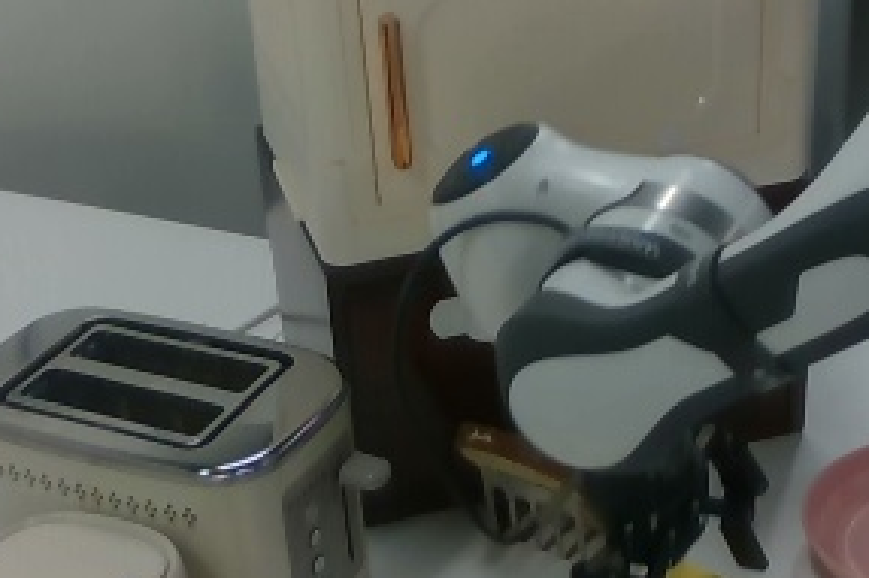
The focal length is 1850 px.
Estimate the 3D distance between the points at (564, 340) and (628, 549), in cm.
24.5
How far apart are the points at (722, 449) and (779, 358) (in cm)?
31.2
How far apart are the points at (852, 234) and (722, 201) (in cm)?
16.5
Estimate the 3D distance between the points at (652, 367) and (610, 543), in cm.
26.1
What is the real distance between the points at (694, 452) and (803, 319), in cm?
28.0
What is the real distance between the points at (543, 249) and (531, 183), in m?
0.04
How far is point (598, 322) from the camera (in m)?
0.84
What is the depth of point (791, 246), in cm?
76.9
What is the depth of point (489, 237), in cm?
94.8
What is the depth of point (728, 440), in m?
1.10
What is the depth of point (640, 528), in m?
1.06
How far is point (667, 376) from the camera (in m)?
0.83
